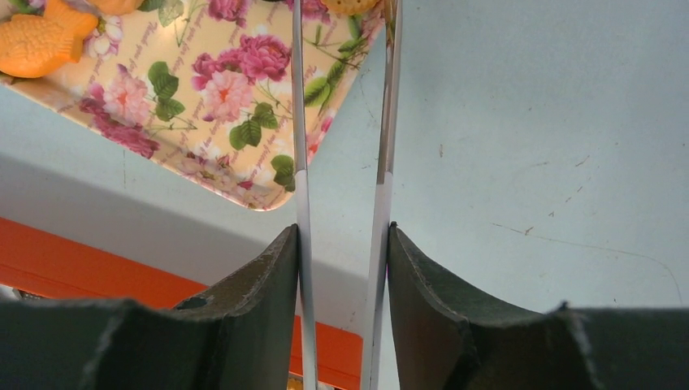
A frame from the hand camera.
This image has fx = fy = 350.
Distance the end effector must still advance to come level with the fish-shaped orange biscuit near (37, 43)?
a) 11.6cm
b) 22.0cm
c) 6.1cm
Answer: a
